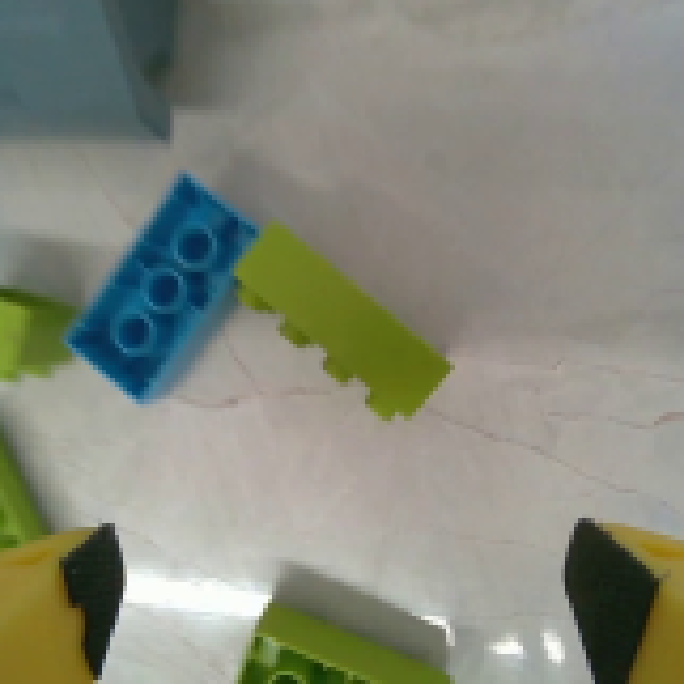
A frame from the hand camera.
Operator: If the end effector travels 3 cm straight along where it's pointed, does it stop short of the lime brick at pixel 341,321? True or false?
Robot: True.
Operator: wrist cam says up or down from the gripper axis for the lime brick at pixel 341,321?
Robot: up
